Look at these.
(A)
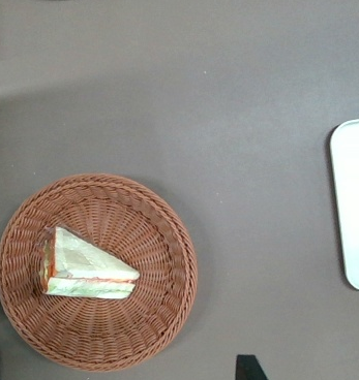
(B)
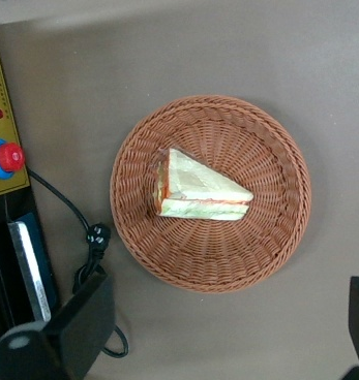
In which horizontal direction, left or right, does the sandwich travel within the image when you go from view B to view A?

left

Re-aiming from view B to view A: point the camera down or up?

up

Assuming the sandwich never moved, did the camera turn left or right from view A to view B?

left

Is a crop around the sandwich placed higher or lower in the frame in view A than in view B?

lower

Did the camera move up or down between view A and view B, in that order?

down

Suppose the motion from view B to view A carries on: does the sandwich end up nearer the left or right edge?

left

